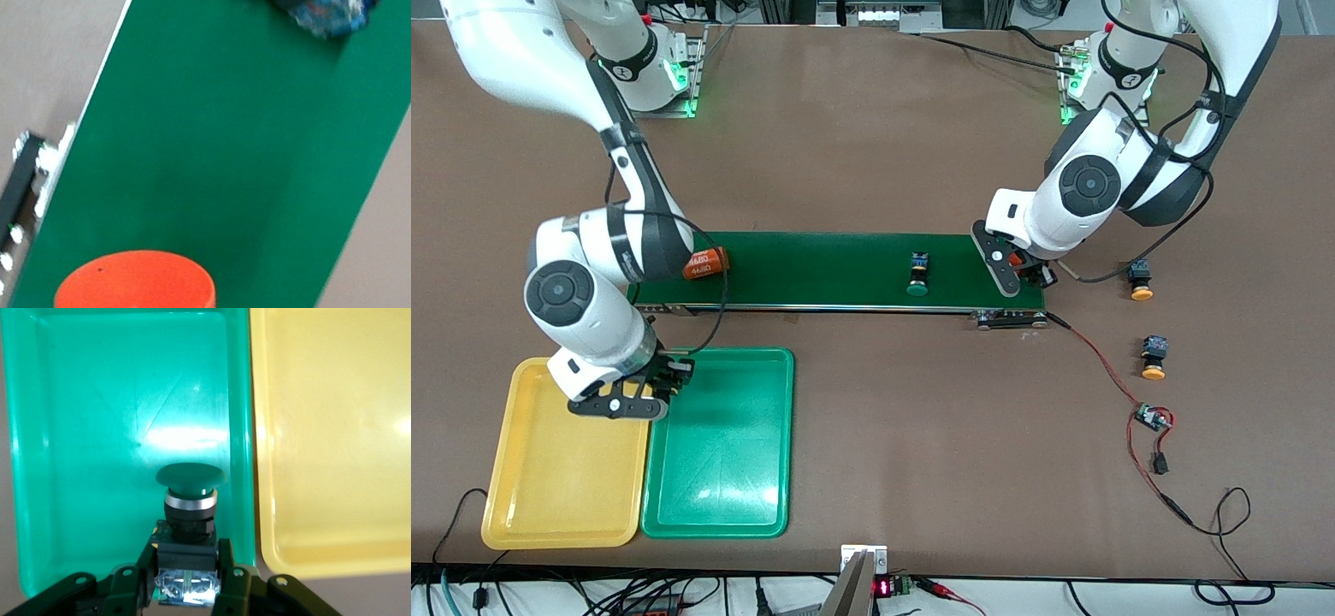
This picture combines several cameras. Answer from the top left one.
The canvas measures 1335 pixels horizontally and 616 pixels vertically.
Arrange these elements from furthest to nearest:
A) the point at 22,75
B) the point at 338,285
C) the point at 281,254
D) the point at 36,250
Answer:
the point at 338,285 → the point at 22,75 → the point at 281,254 → the point at 36,250

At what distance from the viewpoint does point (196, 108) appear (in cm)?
21.1

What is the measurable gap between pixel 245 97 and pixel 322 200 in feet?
0.21

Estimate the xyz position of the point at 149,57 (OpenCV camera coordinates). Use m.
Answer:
(-0.026, -0.045, 0.206)

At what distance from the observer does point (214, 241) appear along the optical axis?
21.6cm

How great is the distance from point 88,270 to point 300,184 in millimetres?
125

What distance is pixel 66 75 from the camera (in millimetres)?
266

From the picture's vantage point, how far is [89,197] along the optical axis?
204 mm

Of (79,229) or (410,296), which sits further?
(410,296)

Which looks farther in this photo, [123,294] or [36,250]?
[36,250]

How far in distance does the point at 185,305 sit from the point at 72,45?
20.0cm

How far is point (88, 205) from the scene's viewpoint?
0.668 feet

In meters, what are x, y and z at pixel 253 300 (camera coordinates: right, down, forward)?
(0.025, 0.076, 0.222)

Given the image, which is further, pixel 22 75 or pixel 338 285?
pixel 338 285

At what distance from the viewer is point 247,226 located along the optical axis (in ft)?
0.72

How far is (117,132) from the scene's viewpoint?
205mm

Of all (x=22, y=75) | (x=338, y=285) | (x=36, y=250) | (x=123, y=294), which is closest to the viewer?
(x=123, y=294)

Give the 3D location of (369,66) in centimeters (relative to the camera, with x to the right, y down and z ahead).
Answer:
(8.0, -4.3, 22.5)

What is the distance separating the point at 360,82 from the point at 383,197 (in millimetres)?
120

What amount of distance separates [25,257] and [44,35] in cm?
13.5

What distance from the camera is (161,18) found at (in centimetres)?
20.7

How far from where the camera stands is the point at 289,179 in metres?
0.22

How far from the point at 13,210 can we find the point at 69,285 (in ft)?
0.37
